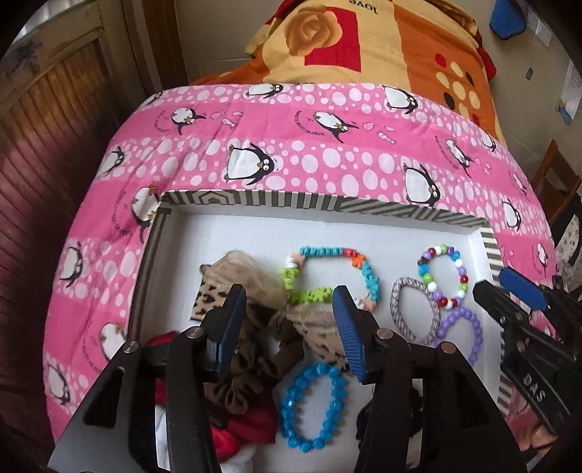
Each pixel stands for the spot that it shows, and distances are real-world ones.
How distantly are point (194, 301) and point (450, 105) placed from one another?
1.501 ft

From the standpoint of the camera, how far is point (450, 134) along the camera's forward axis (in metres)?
0.240

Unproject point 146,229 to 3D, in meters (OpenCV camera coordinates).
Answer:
(-0.137, -0.009, 0.187)

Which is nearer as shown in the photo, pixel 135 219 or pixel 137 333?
pixel 137 333

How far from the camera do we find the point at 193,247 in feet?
0.592

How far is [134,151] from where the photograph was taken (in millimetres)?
214

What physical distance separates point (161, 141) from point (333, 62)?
0.875 feet

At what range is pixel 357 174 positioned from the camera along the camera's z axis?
0.712 feet

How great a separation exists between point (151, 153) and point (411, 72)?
401mm

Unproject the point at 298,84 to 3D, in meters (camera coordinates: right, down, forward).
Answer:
(0.015, -0.224, 0.270)

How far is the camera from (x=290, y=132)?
234 mm

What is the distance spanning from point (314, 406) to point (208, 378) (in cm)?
11.1

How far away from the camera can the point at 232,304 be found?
0.312 feet

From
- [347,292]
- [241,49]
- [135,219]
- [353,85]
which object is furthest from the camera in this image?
[241,49]

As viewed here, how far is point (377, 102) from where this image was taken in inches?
9.54

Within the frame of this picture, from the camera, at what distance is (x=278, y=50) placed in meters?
0.285

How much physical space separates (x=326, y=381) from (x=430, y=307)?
11.2 cm

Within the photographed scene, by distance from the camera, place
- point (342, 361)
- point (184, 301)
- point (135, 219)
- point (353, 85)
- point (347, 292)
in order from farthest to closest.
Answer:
point (353, 85)
point (135, 219)
point (184, 301)
point (342, 361)
point (347, 292)

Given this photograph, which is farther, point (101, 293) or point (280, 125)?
point (280, 125)

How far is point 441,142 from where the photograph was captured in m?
0.234

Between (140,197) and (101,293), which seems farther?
(140,197)

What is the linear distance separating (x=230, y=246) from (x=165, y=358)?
0.122 m

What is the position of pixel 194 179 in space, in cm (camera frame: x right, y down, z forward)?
(-9.7, -6.1, 21.2)
